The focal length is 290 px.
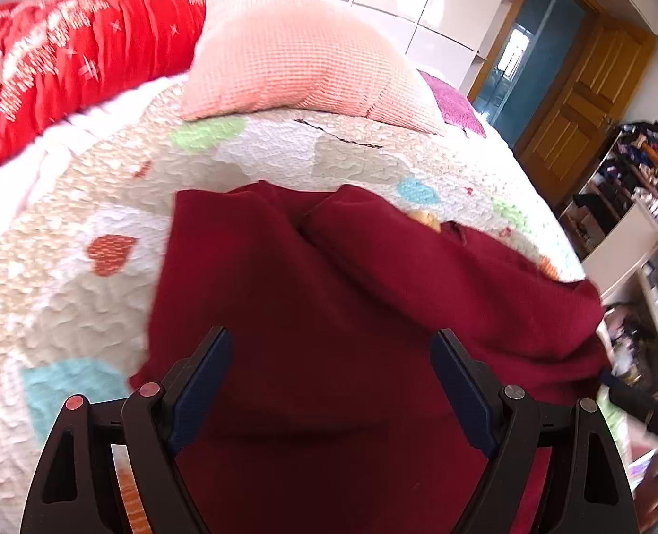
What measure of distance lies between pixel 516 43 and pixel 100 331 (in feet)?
11.149

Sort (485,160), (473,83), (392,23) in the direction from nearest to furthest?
(485,160), (392,23), (473,83)

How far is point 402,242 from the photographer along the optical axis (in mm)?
208

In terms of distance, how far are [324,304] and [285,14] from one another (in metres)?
0.375

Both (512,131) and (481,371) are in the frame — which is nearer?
(481,371)

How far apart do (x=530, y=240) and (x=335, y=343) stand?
1.065ft

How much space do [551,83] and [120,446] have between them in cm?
358.1

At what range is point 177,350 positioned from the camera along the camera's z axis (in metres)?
0.129

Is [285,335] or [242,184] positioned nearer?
[285,335]

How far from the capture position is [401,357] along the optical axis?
170mm

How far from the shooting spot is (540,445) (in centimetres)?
5.9

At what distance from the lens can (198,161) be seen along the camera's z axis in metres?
0.257

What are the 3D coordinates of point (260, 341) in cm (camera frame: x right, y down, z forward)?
(-3.7, 4.0, 15.0)

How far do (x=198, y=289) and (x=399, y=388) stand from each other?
0.129 m

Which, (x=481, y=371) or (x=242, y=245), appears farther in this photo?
(x=242, y=245)

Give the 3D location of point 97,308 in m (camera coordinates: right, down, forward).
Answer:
(-0.153, 0.029, 0.146)

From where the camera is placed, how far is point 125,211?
200mm

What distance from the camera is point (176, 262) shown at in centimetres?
16.0

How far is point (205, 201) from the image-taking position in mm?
180

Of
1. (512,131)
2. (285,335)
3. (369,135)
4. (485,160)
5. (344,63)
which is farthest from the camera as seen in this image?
(512,131)

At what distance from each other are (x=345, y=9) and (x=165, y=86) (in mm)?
319

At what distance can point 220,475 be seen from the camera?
107 mm

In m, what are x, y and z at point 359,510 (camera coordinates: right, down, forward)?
(0.015, 0.124, 0.110)
